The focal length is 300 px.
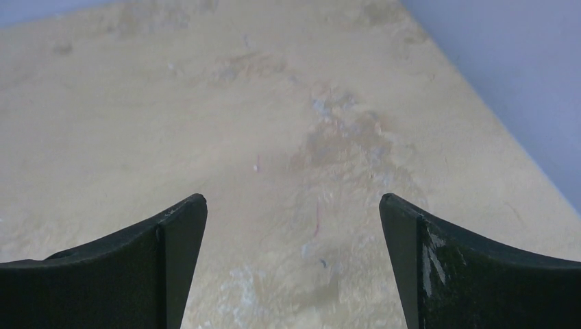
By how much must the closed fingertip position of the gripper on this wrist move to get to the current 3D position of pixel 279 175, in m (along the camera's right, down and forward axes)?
(-0.013, -0.010, 0.112)

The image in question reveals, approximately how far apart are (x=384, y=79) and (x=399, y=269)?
0.234m

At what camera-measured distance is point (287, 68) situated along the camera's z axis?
319 mm

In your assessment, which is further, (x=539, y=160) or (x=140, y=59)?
(x=140, y=59)

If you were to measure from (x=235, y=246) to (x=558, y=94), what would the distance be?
29.7cm

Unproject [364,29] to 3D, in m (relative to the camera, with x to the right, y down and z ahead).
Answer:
(0.079, -0.162, 0.344)

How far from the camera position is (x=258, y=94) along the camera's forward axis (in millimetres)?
304

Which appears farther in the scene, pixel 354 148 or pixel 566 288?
pixel 354 148

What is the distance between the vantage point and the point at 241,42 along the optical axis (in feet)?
1.110

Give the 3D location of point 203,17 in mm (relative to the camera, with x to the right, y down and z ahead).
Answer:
(-114, -186, 361)

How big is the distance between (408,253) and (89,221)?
25.4 cm

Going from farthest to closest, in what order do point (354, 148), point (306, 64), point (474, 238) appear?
point (306, 64) → point (354, 148) → point (474, 238)

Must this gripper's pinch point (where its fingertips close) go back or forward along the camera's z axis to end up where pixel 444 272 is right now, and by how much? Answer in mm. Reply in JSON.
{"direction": "back", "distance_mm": 62}

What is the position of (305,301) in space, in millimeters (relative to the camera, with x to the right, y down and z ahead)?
(7, 96, 215)

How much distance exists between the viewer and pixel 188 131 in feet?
0.936

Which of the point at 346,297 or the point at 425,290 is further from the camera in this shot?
the point at 346,297

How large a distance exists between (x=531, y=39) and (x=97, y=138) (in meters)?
0.407

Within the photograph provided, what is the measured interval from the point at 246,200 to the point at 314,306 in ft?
0.326

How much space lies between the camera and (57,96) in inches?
12.18

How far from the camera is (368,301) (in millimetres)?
215

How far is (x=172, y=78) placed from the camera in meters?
0.317

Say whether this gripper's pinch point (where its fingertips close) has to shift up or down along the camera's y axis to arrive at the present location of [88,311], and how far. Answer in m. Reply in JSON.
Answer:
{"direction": "down", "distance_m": 0.017}

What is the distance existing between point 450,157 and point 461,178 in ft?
0.071

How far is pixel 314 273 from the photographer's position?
0.224m

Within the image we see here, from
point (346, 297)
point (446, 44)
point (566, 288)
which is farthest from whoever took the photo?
point (446, 44)

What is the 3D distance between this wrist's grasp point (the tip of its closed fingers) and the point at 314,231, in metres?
0.097

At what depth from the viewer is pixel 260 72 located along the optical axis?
317mm
